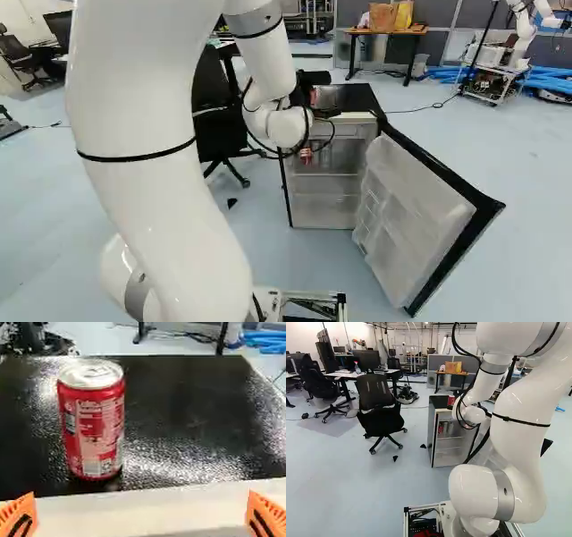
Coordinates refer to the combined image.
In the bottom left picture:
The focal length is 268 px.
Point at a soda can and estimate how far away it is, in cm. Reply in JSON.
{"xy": [93, 418], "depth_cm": 21.9}
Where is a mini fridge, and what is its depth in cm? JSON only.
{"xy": [209, 418], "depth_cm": 36.8}
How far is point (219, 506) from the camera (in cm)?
24.9
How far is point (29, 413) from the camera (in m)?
0.348
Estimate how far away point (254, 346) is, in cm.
302.0
